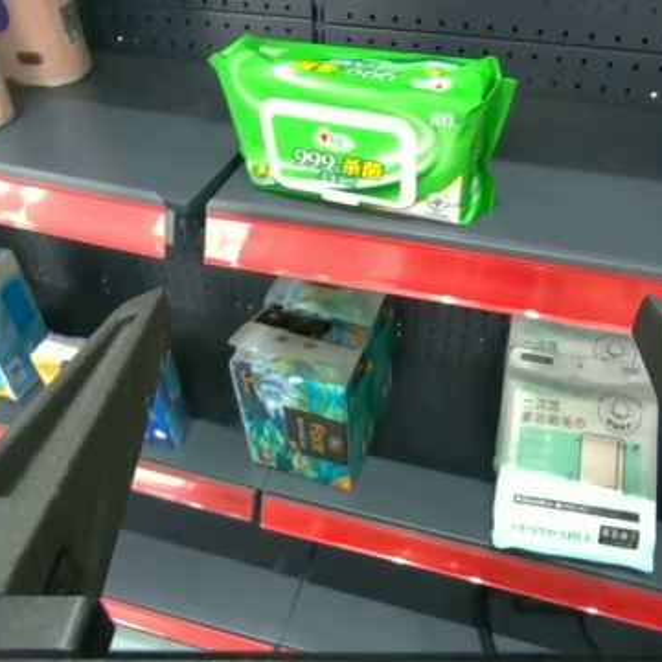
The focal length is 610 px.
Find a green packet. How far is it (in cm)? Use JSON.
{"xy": [368, 125], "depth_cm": 38.9}
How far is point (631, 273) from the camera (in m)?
0.397
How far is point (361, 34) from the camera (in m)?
0.616
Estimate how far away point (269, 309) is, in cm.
65.9
